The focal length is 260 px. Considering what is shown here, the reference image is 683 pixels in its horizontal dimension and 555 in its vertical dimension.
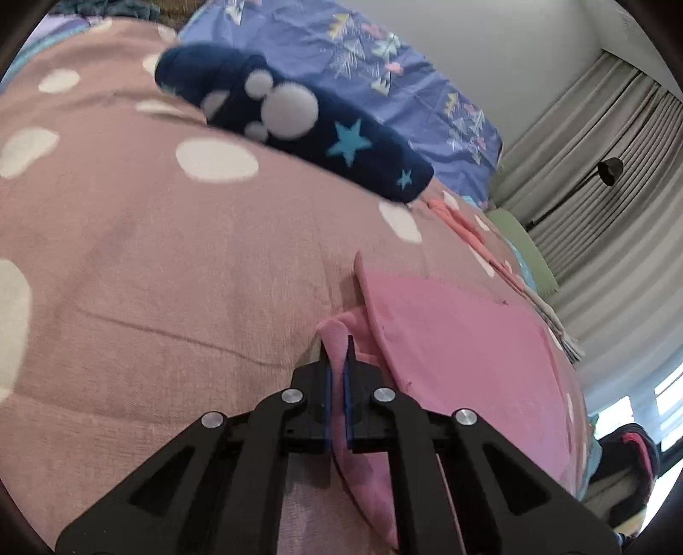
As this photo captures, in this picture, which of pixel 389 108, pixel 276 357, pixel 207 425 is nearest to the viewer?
pixel 207 425

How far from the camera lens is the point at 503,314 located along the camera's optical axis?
0.293m

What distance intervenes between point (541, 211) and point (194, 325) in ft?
5.323

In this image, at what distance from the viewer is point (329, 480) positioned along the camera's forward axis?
0.274ft

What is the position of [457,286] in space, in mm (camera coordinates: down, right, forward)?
(10, 127, 259)

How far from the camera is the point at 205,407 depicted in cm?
7.8

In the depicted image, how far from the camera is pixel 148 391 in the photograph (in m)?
0.068

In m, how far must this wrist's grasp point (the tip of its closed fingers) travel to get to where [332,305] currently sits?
0.025

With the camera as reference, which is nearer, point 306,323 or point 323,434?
point 323,434

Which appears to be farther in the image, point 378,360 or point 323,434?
point 378,360

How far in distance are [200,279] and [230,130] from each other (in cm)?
21.2

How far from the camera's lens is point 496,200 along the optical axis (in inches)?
54.28

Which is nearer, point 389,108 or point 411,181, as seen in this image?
point 411,181

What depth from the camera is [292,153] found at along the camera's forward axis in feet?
0.876

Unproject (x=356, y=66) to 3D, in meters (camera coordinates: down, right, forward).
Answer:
(-0.725, 0.061, 0.691)

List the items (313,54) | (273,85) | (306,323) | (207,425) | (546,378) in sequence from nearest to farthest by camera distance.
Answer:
(207,425)
(306,323)
(273,85)
(546,378)
(313,54)

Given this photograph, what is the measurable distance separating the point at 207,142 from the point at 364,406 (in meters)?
0.216

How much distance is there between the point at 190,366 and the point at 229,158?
160mm

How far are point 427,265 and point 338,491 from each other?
21.4cm

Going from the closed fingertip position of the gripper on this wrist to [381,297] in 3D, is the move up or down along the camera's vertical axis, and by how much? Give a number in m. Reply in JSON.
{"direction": "up", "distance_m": 0.022}

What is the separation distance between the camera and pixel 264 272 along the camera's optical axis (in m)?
0.133

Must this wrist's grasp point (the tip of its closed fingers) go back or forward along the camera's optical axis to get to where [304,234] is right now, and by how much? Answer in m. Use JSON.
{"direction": "forward", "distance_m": 0.040}

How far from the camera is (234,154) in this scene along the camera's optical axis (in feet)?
0.605

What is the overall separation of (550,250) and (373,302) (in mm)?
1395

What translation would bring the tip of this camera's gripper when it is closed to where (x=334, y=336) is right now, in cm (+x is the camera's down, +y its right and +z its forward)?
(-0.6, -0.2, -0.5)

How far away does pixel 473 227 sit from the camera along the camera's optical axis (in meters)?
0.619

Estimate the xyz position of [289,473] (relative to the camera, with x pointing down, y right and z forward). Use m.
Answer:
(0.075, -0.019, 0.078)
